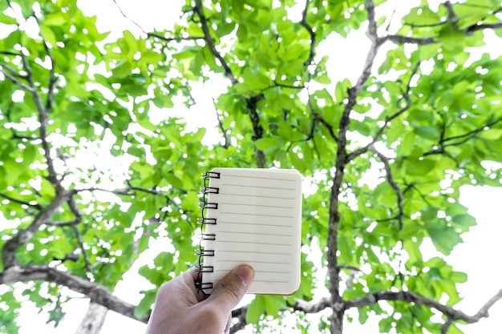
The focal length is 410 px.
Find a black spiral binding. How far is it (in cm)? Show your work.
Position in the image: (203, 234)
Edges: (200, 290), (209, 171)
Apparent span = sqrt((209 - 200)^2 + (290 - 171)^2) = 119 px
Physical span ≈ 9.6 cm
Distance = focal length * physical span / apparent span = 410 * 9.6 / 119 = 33.1 cm
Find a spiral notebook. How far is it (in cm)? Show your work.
Position in the image: (250, 227)
Edges: (247, 168), (255, 293)
Apparent span = sqrt((255 - 247)^2 + (293 - 168)^2) = 125 px
Physical span ≈ 10.4 cm
Distance = focal length * physical span / apparent span = 410 * 10.4 / 125 = 34.1 cm
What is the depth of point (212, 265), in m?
0.327
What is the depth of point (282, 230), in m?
0.344
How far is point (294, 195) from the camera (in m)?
0.347
